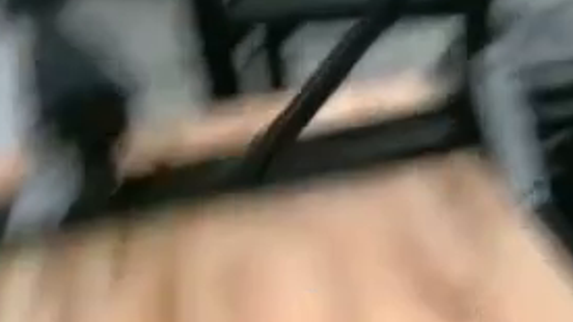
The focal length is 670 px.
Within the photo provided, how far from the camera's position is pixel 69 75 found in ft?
1.769

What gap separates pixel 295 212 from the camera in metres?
0.610

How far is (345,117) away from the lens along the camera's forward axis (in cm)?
69.8

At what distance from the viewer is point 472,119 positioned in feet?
2.202

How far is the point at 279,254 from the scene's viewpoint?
0.566 m

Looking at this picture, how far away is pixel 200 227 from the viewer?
1.988 feet

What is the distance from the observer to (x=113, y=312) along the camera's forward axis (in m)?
0.529

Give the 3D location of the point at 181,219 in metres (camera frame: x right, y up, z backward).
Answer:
(-0.095, -0.054, -0.618)

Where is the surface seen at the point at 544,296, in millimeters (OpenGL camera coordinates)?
(198, -103, -495)

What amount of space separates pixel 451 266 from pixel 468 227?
0.052 metres

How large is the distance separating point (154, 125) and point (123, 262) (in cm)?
19.1

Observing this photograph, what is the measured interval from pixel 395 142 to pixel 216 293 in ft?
0.779

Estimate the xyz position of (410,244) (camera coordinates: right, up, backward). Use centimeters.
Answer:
(10.5, -7.0, -55.9)

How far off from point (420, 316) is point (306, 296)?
0.091 m

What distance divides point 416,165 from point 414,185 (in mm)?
35

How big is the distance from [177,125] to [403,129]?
0.235m

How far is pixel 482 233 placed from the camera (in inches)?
22.05

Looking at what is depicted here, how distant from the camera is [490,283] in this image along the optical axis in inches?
20.16
